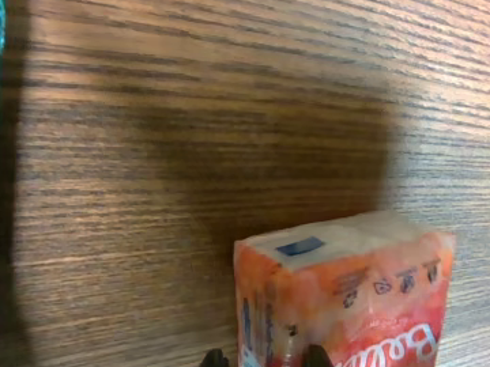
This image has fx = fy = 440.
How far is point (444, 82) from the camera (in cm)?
13.3
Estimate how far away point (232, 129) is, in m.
0.102
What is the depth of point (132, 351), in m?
0.105
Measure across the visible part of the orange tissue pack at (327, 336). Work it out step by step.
Actual span ~ 5.4 cm
Edge pixels: (238, 337), (439, 335)
Span in the image = sqrt((439 - 238)**2 + (337 - 335)**2) = 201 px
